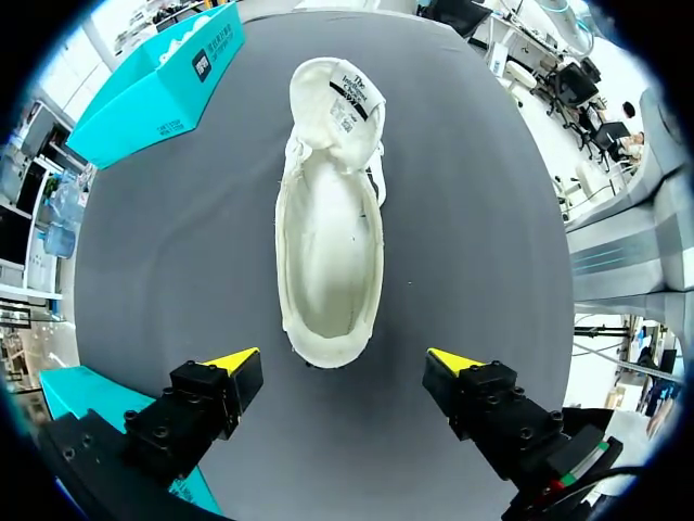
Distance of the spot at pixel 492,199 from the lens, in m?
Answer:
0.270 m
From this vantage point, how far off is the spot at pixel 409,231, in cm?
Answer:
25.3 cm
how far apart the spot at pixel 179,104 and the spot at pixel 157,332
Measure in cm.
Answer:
32.1 cm
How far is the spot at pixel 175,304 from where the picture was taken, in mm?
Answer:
222 mm
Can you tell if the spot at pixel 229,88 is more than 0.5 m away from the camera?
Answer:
No
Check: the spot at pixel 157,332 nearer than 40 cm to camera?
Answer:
Yes
